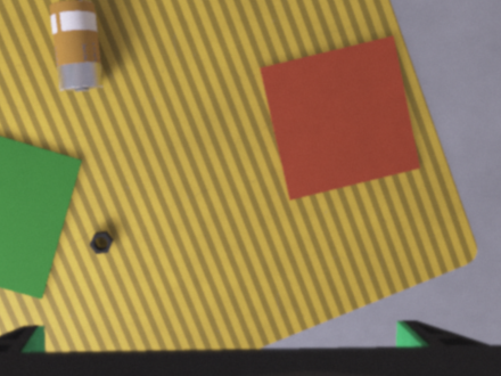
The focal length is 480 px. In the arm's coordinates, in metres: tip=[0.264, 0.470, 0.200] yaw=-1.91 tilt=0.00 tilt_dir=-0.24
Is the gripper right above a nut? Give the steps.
Nut: pixel (97, 247)
Spot straight below the gripper: (198, 200)
Gap right in the image ≈ -0.066 m
Gap up in the image ≈ -0.030 m
Image right, in the arm's axes = (cos(yaw), sin(yaw)) = (cos(-1.91), sin(-1.91)) = (-0.333, -0.943)
Image up, in the arm's axes = (-sin(yaw), cos(yaw)) = (0.943, -0.333)
Move = gap right × image right + gap up × image up = -0.066 × (-0.333, -0.943) + (-0.030) × (0.943, -0.333) = (-0.006, 0.072) m
Goal = tip + move = (0.264, 0.470) + (-0.006, 0.072) = (0.258, 0.542) m
Length of the move = √((-0.006)² + 0.072²) = 0.072 m
Lined up (within 0.02 m)? 0.072 ≥ 0.02, so no
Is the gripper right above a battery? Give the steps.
Battery: pixel (76, 45)
Spot straight below the gripper: (198, 200)
Gap right in the image ≈ -0.071 m
Gap up in the image ≈ 0.096 m
Image right, in the arm's axes = (cos(yaw), sin(yaw)) = (cos(-1.91), sin(-1.91)) = (-0.333, -0.943)
Image up, in the arm's axes = (-sin(yaw), cos(yaw)) = (0.943, -0.333)
Move = gap right × image right + gap up × image up = -0.071 × (-0.333, -0.943) + 0.096 × (0.943, -0.333) = (0.114, 0.035) m
Goal = tip + move = (0.264, 0.470) + (0.114, 0.035) = (0.378, 0.505) m
Length of the move = √(0.114² + 0.035²) = 0.119 m
Lined up (within 0.02 m)? 0.119 ≥ 0.02, so no
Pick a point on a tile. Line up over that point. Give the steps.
Tile: pixel (341, 117)
Spot straight below the gripper: (198, 200)
Gap right in the image ≈ 0.092 m
Gap up in the image ≈ 0.054 m
Image right, in the arm's axes = (cos(yaw), sin(yaw)) = (cos(-1.91), sin(-1.91)) = (-0.333, -0.943)
Image up, in the arm's axes = (-sin(yaw), cos(yaw)) = (0.943, -0.333)
Move = gap right × image right + gap up × image up = 0.092 × (-0.333, -0.943) + 0.054 × (0.943, -0.333) = (0.020, -0.105) m
Goal = tip + move = (0.264, 0.470) + (0.020, -0.105) = (0.284, 0.365) m
Length of the move = √(0.020² + (-0.105)²) = 0.107 m
Lined up already (within 0.02 m)? 0.107 ≥ 0.02, so no
